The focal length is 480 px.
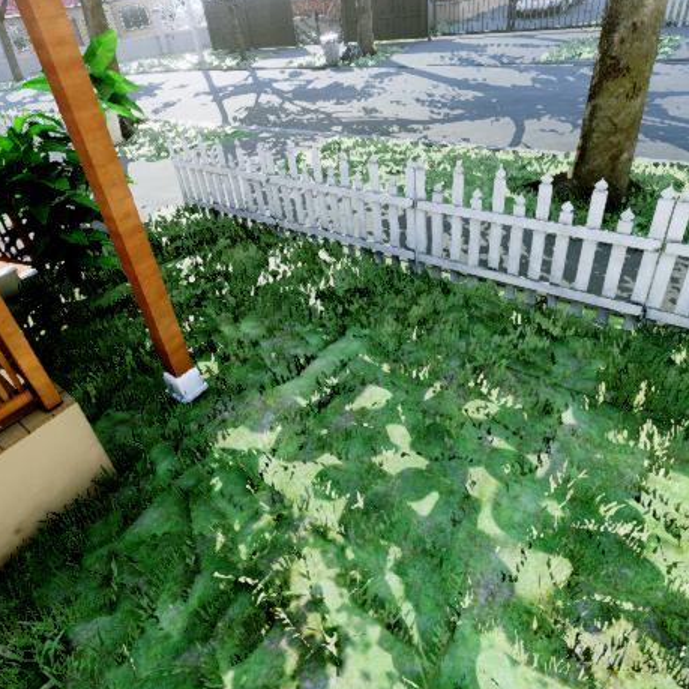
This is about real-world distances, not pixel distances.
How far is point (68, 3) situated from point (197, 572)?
42.9 metres

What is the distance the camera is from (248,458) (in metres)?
3.33

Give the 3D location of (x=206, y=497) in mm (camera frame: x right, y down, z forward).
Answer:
(-855, 916, 2987)

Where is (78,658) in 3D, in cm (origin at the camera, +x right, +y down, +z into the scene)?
(-133, 154, 246)

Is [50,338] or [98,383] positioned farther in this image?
[50,338]

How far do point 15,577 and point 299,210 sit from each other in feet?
14.3

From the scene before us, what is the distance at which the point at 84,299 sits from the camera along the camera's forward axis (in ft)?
17.0

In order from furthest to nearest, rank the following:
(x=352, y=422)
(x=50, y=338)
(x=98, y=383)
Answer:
(x=50, y=338)
(x=98, y=383)
(x=352, y=422)

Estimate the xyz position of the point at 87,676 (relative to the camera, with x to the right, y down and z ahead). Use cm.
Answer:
(-125, 158, 240)

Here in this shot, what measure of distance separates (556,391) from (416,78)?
41.6 feet

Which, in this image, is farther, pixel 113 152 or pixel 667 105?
pixel 667 105

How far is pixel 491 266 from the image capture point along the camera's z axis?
453 cm

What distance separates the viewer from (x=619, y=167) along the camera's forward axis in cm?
575

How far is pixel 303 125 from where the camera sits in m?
10.8

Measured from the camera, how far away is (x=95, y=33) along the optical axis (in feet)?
35.5

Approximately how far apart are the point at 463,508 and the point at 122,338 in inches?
134

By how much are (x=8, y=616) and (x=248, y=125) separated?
11.4m

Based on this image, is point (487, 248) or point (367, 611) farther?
point (487, 248)

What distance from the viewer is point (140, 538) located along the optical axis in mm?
2929

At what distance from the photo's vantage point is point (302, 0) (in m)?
23.9

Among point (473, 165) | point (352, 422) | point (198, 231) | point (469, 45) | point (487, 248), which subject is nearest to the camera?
point (352, 422)

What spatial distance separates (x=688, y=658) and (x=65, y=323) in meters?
5.15

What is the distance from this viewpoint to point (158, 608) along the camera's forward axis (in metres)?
2.62
